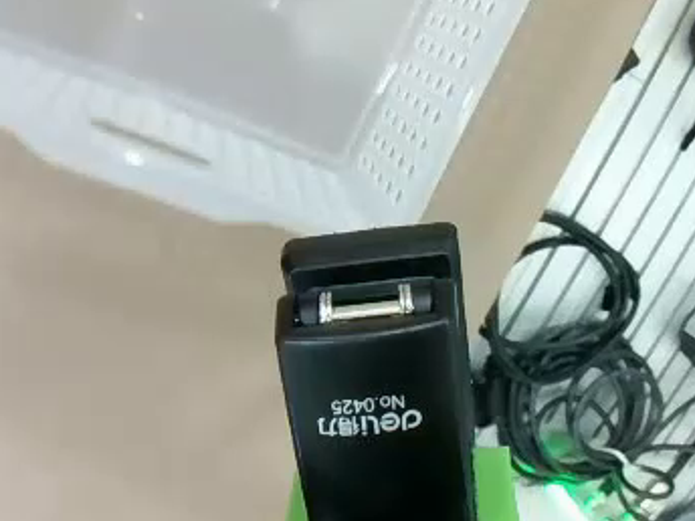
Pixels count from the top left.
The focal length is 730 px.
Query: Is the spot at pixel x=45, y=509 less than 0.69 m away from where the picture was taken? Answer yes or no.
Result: yes
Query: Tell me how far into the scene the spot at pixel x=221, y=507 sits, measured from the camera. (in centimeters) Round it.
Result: 43 cm
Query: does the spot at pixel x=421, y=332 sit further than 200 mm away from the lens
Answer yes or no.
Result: no
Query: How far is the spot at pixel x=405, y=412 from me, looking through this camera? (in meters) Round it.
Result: 0.11 m
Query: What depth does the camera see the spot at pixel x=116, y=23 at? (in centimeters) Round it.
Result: 30 cm
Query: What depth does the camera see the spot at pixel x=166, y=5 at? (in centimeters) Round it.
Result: 30 cm
